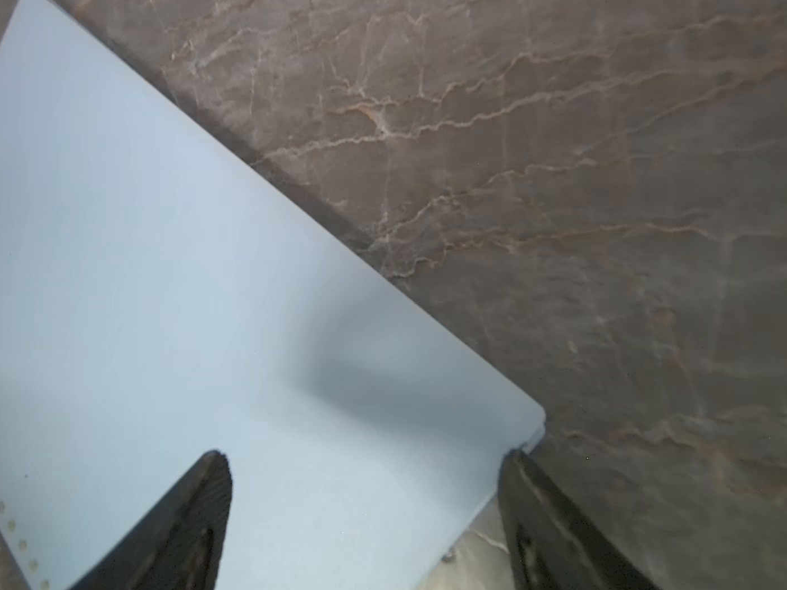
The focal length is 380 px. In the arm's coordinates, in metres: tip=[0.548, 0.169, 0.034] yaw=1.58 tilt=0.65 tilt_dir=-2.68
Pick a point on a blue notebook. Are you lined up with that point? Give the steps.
Blue notebook: pixel (156, 268)
Going straight down, the gripper lands at: (384, 444)
Offset right in the picture ≈ -0.089 m
Offset up in the picture ≈ 0.050 m
Picture right, in the arm's axes = (cos(yaw), sin(yaw)) = (cos(1.58), sin(1.58)) = (-0.009, 1.000)
Picture up, in the arm's axes = (-sin(yaw), cos(yaw)) = (-1.000, -0.009)
Move = offset right × picture right + offset up × picture up = -0.089 × (-0.009, 1.000) + 0.050 × (-1.000, -0.009) = (-0.049, -0.089) m
New position = tip + move = (0.548, 0.169) + (-0.049, -0.089) = (0.499, 0.080) m
Distance to move = √((-0.049)² + (-0.089)²) = 0.102 m
Lined up (within 0.02 m)? 0.102 ≥ 0.02, so no
